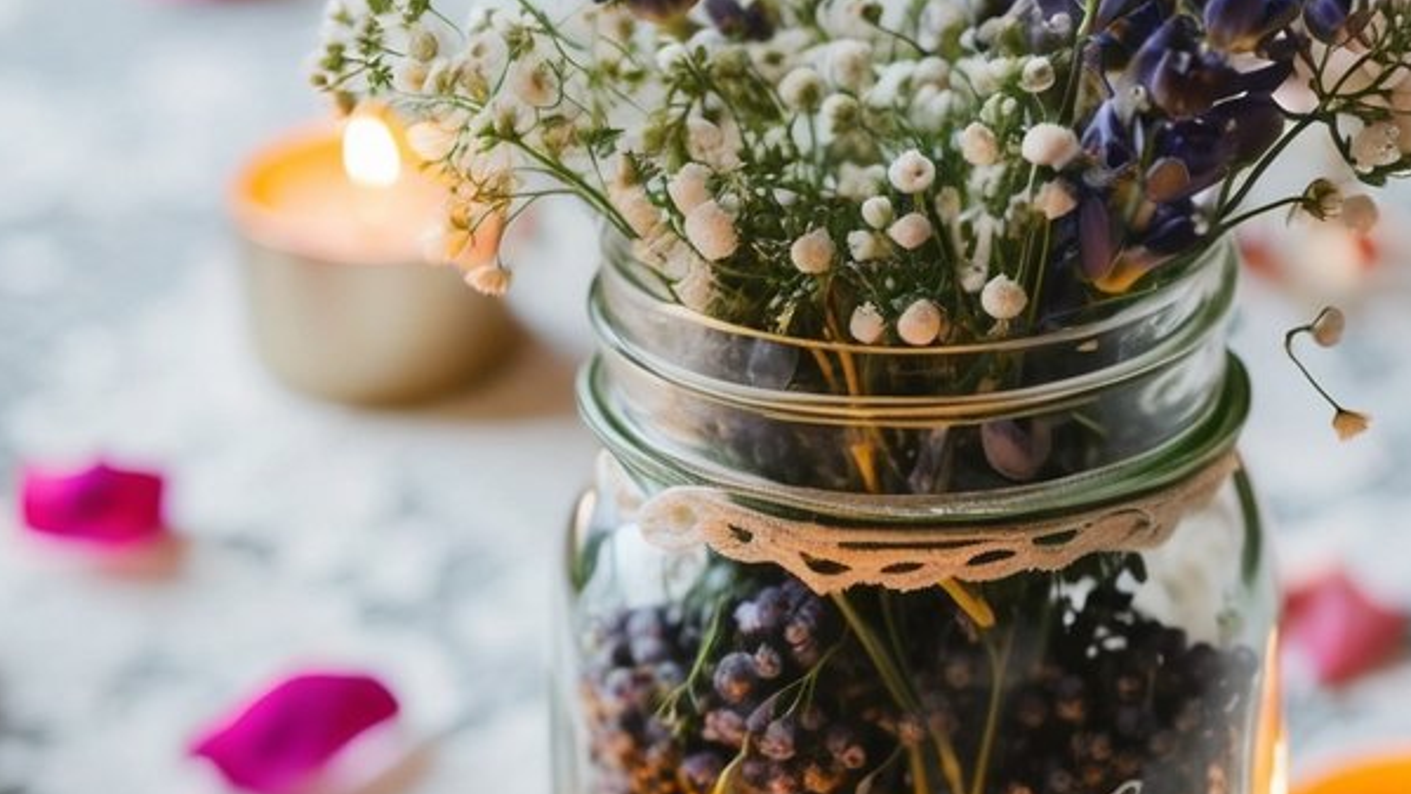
Input: Say the depth of the flower bouquet.
Output: 22.8 inches.
Input: From where this photo was taken, how far away is the jar rim?
Output: 22.4 inches.
Input: Find the distance between pixel (1039, 215) and the camera.
Output: 22.2 inches.
